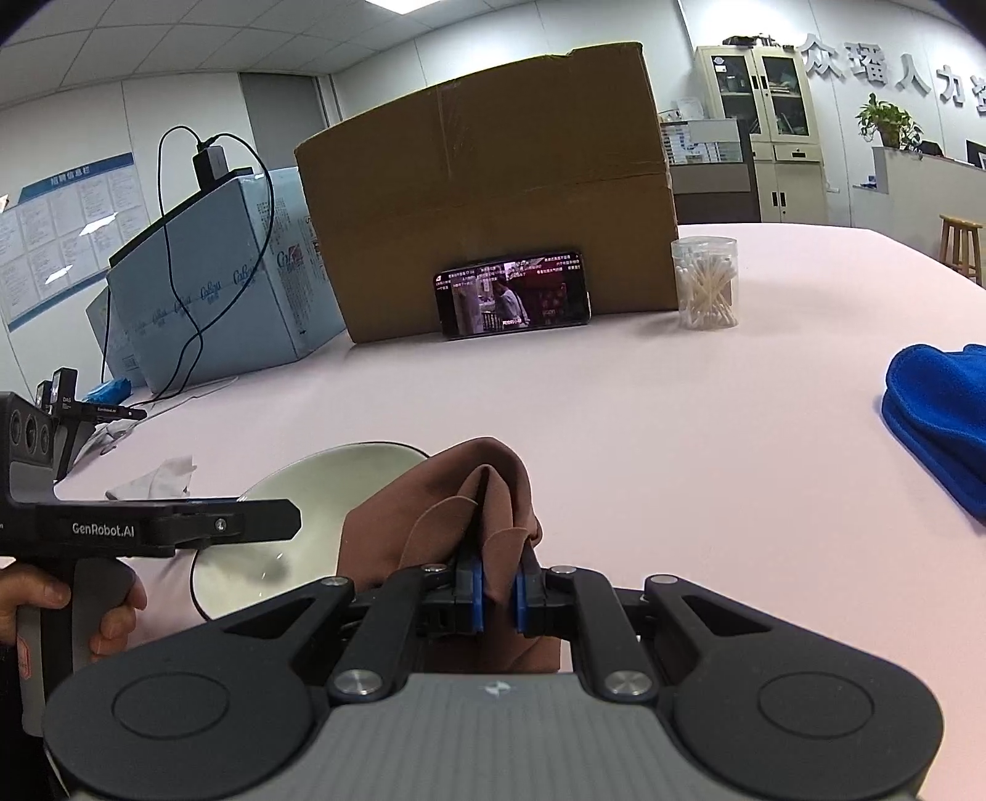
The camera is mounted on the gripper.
<question>Compared with the brown cardboard box near [542, 154], is the brown cloth near [371, 552] further right or left in the photo?
a) left b) right</question>
<answer>a)</answer>
<question>On screen, must the brown cloth near [371, 552] move down or up to reach the phone near [529, 293]?
a) down b) up</question>
<answer>b)</answer>
<question>With the brown cardboard box near [542, 154] as the reference, is the bowl near [326, 485] down or up on screen?
a) down b) up</question>
<answer>a)</answer>
<question>The brown cloth near [371, 552] is fixed. To meet it, should the brown cardboard box near [542, 154] go farther from the camera or closer to the camera? Pick one of those two.
a) closer b) farther</question>
<answer>a)</answer>
<question>Is the bowl near [326, 485] supposed to come closer to the camera or go farther from the camera to get to the phone near [529, 293]?
a) farther b) closer</question>
<answer>a)</answer>
<question>Which horizontal direction in the frame leads the brown cloth near [371, 552] to the phone near [529, 293]?
a) left b) right</question>
<answer>b)</answer>
<question>From what you can see, is the phone near [529, 293] narrow enough to fit between fingers opened to 17 centimetres?
a) No b) Yes</question>
<answer>b)</answer>
<question>To place the brown cardboard box near [542, 154] at the bowl near [326, 485], which direction across the image would it travel, left or right?
a) right b) left</question>
<answer>b)</answer>
